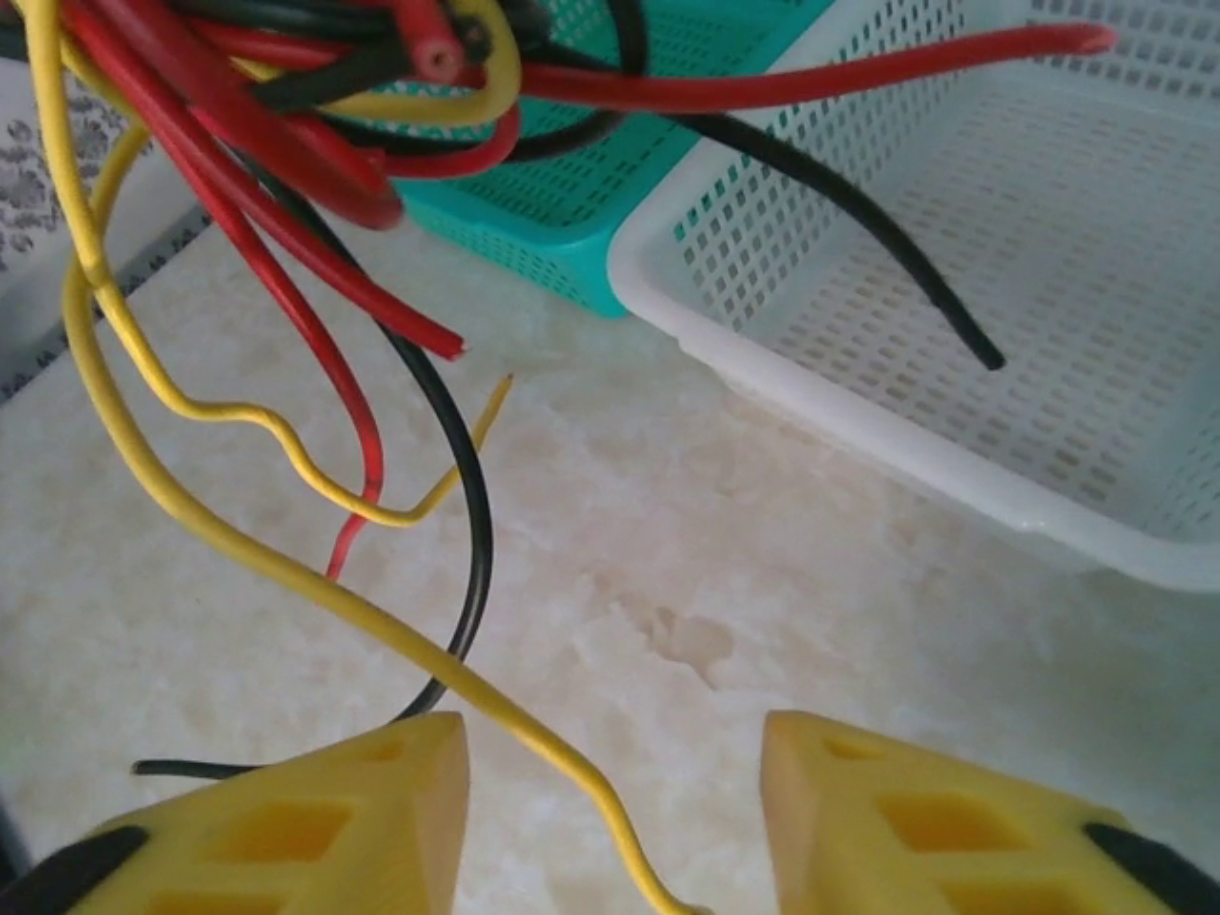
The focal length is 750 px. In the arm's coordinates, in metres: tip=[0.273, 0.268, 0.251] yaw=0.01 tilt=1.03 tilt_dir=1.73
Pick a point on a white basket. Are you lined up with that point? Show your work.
White basket: at (1057, 182)
Spot straight below the gripper: (760, 871)
Gap right in the image ≈ 0.200 m
Gap up in the image ≈ 0.328 m
Image right, in the arm's axes = (cos(yaw), sin(yaw)) = (cos(0.01), sin(0.01)) = (1.000, 0.010)
Image up, in the arm's axes = (-sin(yaw), cos(yaw)) = (-0.010, 1.000)
Move = gap right · image right + gap up · image up = 0.200 · (1.000, 0.010) + 0.328 · (-0.010, 1.000) = (0.197, 0.330) m
New position = tip + move = (0.273, 0.268) + (0.197, 0.330) = (0.470, 0.598) m
Length of the move = √(0.197² + 0.330²) = 0.384 m
Lined up (within 0.02 m)? 0.384 ≥ 0.02, so no
